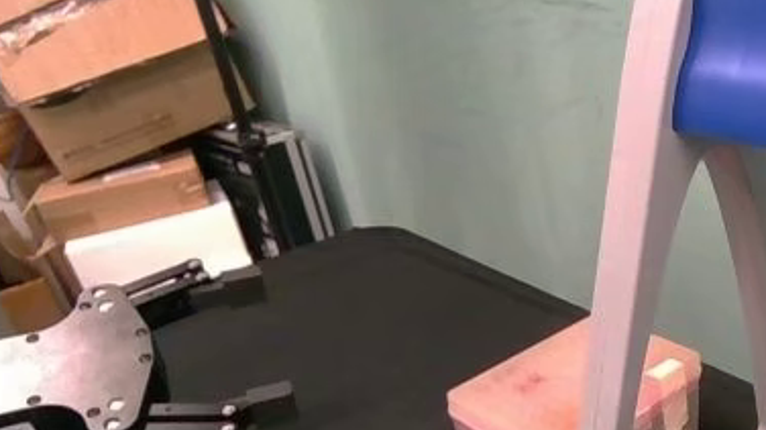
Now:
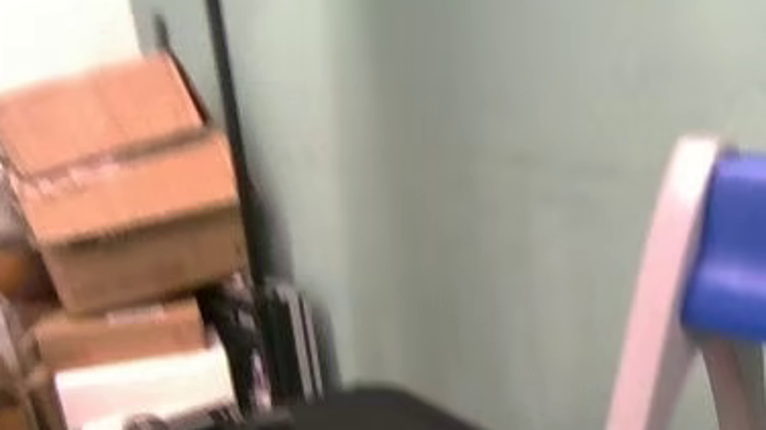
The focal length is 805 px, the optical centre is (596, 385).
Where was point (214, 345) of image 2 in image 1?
[219, 199]
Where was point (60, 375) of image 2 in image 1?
[69, 245]
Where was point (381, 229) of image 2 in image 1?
[370, 56]
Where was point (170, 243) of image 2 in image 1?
[153, 92]
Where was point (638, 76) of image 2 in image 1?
out of view
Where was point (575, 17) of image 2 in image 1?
out of view
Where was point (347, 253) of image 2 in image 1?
[339, 87]
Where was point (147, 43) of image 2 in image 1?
out of view
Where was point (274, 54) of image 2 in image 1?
out of view
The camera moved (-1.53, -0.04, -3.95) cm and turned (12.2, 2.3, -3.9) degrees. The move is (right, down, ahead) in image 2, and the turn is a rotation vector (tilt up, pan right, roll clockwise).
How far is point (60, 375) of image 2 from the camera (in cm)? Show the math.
Same point in image 1: (69, 245)
Lens distortion: small
Without the rotation = (69, 245) rotated by (-12.2, -2.3, 3.9) degrees = (37, 379)
Disparity in x = 37 - 60 = -23 px
Pixels from centre = 37 - 596 = -559 px
Depth = (focal length * move right - pixels from centre * move ahead) / disparity = (805 * (-1.53) - (-559) * (-3.95)) / (-23) = (-1231.65 - 2208.05) / (-23) = -3439.7 / (-23) = 149.6 cm
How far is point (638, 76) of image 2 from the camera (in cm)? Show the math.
Same point in image 1: out of view, so can't triangulate
Estimated depth ≈ 84.7 cm
